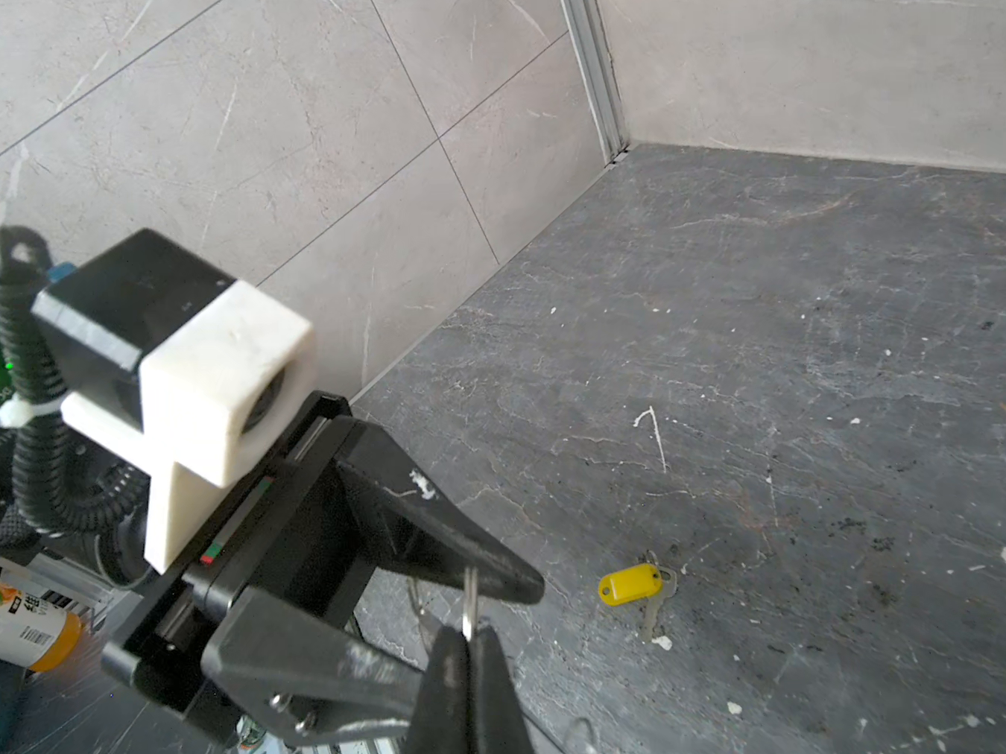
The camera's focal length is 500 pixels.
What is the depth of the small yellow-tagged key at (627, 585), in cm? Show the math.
Real span ≈ 4.9 cm
Edges: (599, 594), (661, 575)
Span in pixels = sqrt((661 - 599)^2 + (594 - 575)^2) = 65 px
Distance = focal length * real span / span in pixels = 500 * 4.9 / 65 = 37.7 cm
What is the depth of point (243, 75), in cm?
59.3
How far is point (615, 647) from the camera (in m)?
0.362
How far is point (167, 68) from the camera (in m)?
0.558
